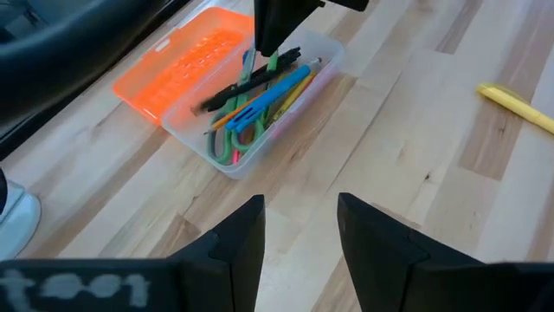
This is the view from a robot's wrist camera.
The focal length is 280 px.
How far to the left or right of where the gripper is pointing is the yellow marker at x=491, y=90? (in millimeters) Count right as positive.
217
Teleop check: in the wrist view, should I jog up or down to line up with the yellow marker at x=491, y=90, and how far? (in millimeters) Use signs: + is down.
-23
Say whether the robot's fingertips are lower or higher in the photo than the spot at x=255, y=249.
higher
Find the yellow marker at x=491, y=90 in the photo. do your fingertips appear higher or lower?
lower
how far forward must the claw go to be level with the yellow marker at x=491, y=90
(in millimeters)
210
